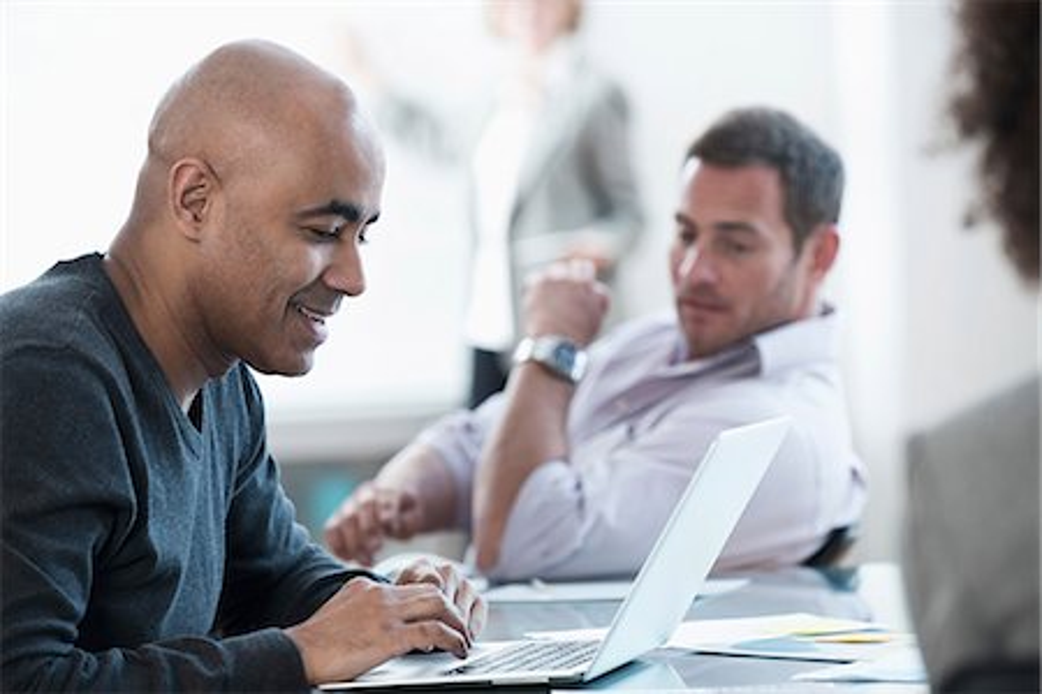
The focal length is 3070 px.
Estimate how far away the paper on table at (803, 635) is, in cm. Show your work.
Endpoints: (675, 632), (911, 642)
Real size ≈ 20.0 cm
Size in the image = √((911 - 675)² + (642 - 632)²) = 236 px
Distance = focal length · real size / size in the image = 3070 · 20.0 / 236 = 260.2 cm
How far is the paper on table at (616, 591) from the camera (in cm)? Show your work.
Endpoints: (485, 593), (740, 588)
Real size ≈ 24.8 cm
Size in the image = √((740 - 485)² + (593 - 588)²) = 255 px
Distance = focal length · real size / size in the image = 3070 · 24.8 / 255 = 298.6 cm
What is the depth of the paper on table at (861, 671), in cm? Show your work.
Endpoints: (794, 676), (925, 676)
Real size ≈ 10.4 cm
Size in the image = 925 - 794 = 131 px
Distance = focal length · real size / size in the image = 3070 · 10.4 / 131 = 243.7 cm
